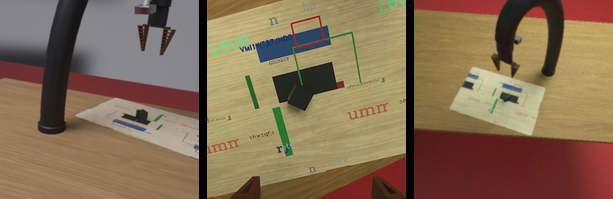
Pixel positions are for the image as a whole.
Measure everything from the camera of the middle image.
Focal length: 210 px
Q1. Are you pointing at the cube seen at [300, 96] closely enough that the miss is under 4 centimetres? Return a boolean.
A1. true

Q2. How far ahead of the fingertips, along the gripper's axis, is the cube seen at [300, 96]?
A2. 0.222 metres from the fingertips.

